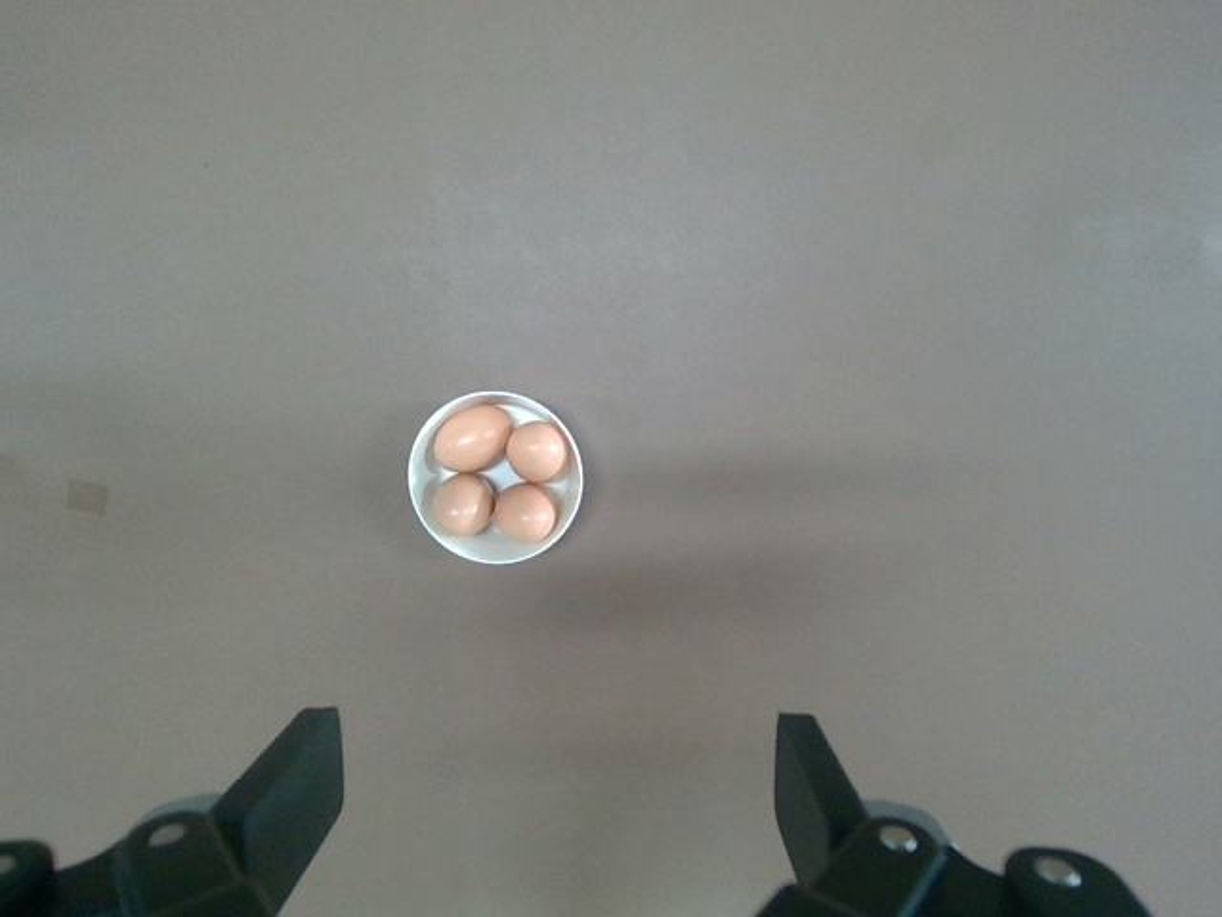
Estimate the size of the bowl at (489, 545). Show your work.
True size ≈ 12.1 cm
Edge pixels: (407, 478), (583, 478)
Size in the image = 583 − 407 = 176 px
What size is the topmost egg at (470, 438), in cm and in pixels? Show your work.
True size ≈ 4.8 cm
Edge pixels: (436, 438), (506, 438)
Size in the image = 506 − 436 = 70 px
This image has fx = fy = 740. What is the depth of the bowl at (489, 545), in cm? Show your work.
Distance = focal length × true size ÷ size in the image = 740 × 12.1 ÷ 176 = 50.9 cm
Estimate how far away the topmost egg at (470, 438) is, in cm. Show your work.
Distance = focal length × true size ÷ size in the image = 740 × 4.8 ÷ 70 = 50.7 cm
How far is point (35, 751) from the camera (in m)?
0.58
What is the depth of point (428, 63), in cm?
50.3
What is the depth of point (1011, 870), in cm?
9.8
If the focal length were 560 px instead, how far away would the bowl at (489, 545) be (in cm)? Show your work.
Distance = focal length × true size ÷ size in the image = 560 × 12.1 ÷ 176 = 38.5 cm
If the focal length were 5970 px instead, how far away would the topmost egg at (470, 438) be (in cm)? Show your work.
Distance = focal length × true size ÷ size in the image = 5970 × 4.8 ÷ 70 = 409.4 cm
